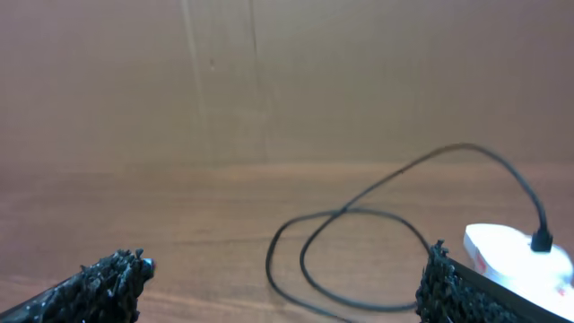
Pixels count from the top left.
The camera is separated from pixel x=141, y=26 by 606 millimetres.
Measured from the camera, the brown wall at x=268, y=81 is 597 millimetres away.
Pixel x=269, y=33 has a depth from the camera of 562 millimetres.
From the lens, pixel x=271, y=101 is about 612 millimetres away.
